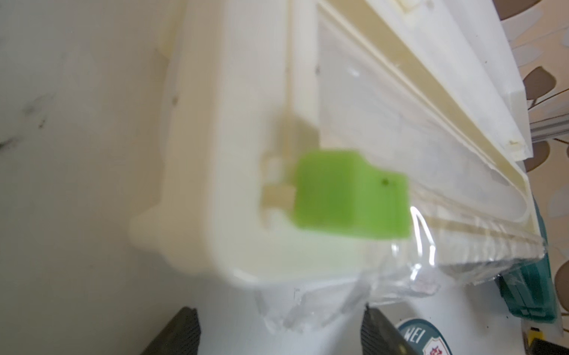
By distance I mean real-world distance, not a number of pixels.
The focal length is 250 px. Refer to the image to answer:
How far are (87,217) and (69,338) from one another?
34mm

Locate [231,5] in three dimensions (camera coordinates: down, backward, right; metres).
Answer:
(-0.028, -0.043, -0.009)

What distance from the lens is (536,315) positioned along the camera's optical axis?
1.290 feet

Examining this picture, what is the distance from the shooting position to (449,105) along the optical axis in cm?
11.5

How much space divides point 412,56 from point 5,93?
0.446 ft

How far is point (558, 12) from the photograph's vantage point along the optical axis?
13.93 inches

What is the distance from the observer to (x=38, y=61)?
0.08 meters

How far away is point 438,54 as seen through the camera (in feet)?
0.35

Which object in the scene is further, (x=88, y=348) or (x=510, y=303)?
(x=510, y=303)

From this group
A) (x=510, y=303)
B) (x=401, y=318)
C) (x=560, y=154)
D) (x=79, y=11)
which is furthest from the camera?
(x=560, y=154)

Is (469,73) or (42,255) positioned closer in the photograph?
(42,255)

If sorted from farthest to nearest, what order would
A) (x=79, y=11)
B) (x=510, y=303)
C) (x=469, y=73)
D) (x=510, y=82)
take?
(x=510, y=303) → (x=510, y=82) → (x=469, y=73) → (x=79, y=11)

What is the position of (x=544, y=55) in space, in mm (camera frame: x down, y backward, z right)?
(-188, -421, 426)

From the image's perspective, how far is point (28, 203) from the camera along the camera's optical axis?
74mm

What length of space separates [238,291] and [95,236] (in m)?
0.06

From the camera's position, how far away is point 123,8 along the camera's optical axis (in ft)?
0.33

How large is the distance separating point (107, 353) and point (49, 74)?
0.09m

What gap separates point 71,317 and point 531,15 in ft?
1.83

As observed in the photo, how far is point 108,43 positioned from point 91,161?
0.04 metres

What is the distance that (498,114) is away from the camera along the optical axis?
167 mm

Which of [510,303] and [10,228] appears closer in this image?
[10,228]

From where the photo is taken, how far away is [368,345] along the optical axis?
0.292 feet

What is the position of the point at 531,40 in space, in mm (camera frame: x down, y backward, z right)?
(-198, -396, 382)
